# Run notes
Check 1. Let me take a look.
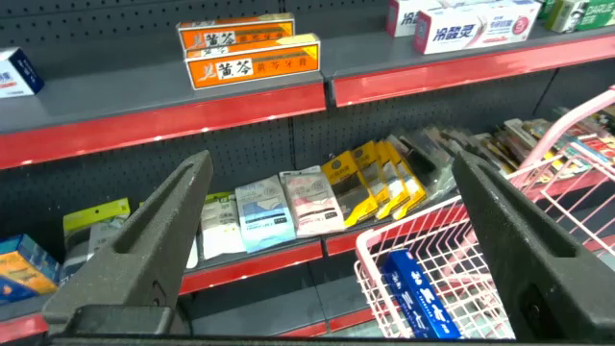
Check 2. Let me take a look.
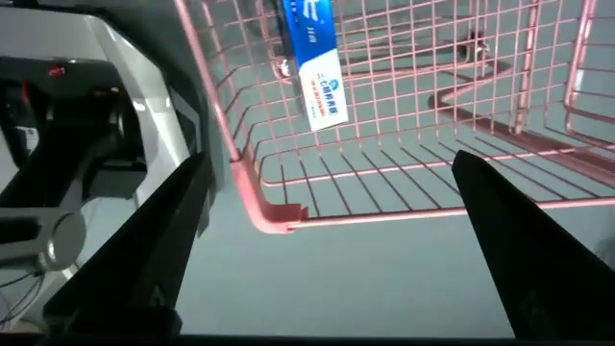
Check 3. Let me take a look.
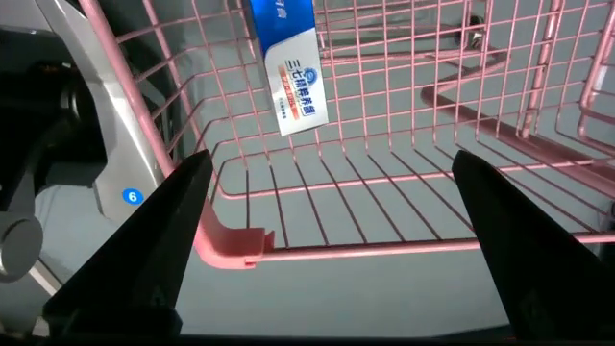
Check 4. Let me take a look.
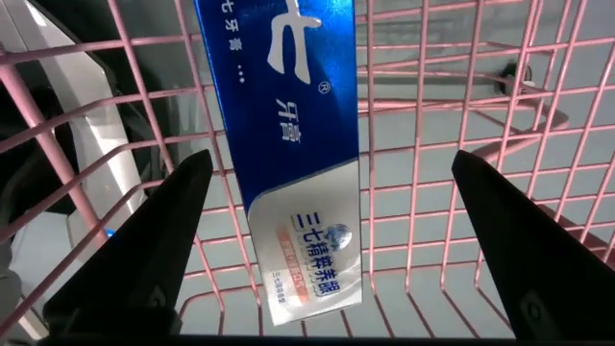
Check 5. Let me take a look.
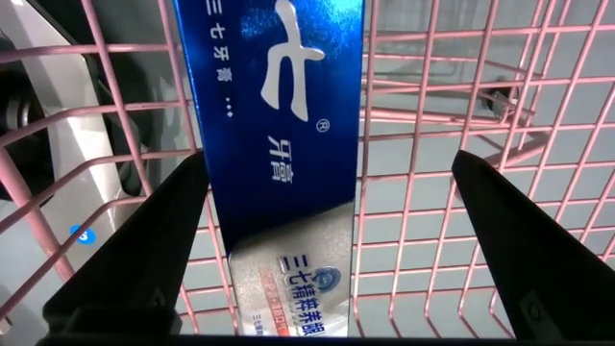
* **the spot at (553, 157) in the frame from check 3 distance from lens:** 329 millimetres
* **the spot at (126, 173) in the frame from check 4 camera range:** 608 millimetres
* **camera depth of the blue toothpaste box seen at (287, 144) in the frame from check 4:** 92 millimetres
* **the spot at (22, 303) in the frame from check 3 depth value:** 1246 millimetres
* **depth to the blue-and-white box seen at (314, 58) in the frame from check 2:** 279 millimetres
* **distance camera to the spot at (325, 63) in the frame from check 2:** 283 millimetres
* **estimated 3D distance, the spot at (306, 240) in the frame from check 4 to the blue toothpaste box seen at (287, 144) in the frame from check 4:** 38 millimetres
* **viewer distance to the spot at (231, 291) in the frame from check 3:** 1302 millimetres
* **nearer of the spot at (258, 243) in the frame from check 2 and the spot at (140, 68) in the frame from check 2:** the spot at (140, 68) in the frame from check 2
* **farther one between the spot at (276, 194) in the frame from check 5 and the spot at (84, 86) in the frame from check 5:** the spot at (84, 86) in the frame from check 5
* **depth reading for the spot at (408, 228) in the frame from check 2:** 1188 millimetres
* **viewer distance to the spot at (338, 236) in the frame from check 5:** 96 millimetres
